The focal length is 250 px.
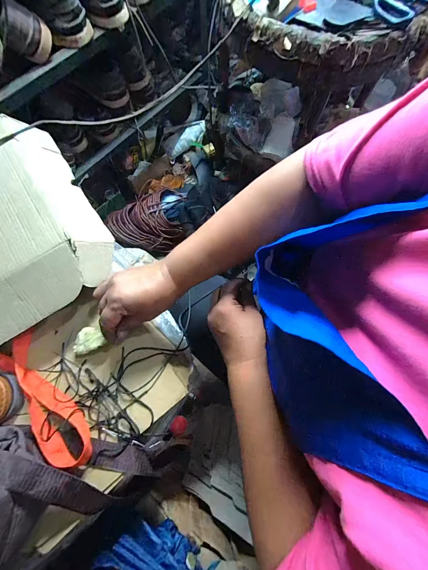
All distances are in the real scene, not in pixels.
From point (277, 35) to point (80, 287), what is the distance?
513 mm

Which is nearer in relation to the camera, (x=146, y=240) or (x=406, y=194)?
(x=406, y=194)

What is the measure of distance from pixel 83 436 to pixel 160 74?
39.08 inches

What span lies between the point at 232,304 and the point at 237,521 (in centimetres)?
41.3

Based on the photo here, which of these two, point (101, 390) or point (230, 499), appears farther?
point (230, 499)

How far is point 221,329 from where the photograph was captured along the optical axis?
0.325m

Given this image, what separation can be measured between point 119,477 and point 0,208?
38.8 cm

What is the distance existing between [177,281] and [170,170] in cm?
78.8

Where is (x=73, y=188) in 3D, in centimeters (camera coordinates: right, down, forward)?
(-22.8, -15.6, 40.9)

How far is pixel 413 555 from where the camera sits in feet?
0.402

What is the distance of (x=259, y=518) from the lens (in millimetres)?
238

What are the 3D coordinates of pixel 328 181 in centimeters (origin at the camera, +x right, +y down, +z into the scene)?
(11.0, -9.9, 24.3)

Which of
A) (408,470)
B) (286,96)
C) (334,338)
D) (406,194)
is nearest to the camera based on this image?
(408,470)

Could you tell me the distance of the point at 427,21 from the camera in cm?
44.2

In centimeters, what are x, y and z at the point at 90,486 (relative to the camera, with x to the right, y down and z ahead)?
(-14.9, 24.3, 30.5)

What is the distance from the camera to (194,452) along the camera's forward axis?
0.542 meters

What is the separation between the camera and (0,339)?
1.045 ft

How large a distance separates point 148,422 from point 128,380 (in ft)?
0.201

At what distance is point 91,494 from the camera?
0.302 meters

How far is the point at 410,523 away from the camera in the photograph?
13.2 cm

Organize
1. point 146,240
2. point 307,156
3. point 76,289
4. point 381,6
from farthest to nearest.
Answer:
point 146,240, point 381,6, point 76,289, point 307,156

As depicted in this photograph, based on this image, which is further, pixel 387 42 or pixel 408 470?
pixel 387 42

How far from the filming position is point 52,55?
0.486 meters
